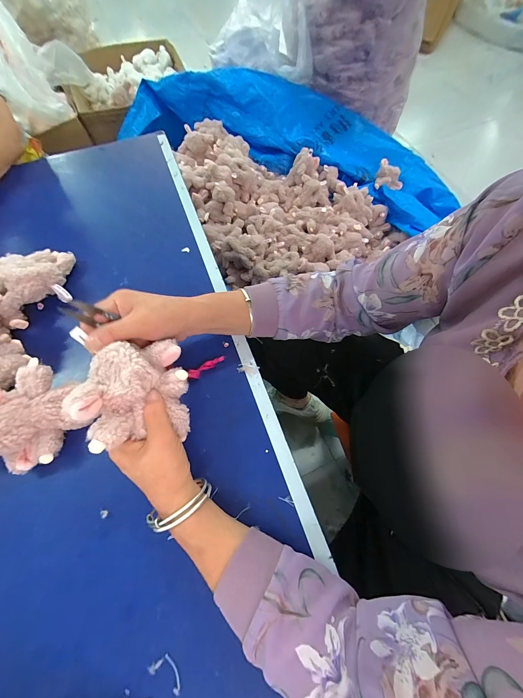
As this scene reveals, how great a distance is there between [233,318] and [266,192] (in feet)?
2.747

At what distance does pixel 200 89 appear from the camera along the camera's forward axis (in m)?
0.979

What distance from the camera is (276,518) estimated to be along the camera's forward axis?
1.000ft

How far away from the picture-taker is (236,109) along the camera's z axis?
1.027 m

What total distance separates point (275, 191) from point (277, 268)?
1.116 feet

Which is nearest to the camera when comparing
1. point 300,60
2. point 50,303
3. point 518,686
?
point 518,686

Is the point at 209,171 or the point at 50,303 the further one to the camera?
the point at 209,171

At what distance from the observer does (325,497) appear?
774mm

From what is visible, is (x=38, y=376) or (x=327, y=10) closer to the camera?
(x=38, y=376)

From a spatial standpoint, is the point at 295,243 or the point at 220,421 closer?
the point at 220,421

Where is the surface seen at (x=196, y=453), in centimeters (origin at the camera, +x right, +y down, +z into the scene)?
(-8.4, 13.4, 33.7)

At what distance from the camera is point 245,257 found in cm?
88.3

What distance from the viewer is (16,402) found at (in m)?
0.308

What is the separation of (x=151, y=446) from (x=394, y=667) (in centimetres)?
26.1

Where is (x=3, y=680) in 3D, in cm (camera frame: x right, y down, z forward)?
(-25.4, 32.6, 25.9)

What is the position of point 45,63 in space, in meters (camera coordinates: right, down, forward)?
(-0.870, -1.148, 1.060)

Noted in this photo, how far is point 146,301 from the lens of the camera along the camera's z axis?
11.67 inches

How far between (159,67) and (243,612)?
6.253 feet

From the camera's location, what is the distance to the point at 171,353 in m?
0.294

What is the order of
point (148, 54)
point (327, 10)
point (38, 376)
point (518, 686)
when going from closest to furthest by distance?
point (518, 686), point (38, 376), point (327, 10), point (148, 54)

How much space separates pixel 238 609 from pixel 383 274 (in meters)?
0.373

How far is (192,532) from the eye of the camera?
0.838 feet

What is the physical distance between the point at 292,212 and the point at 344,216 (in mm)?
192
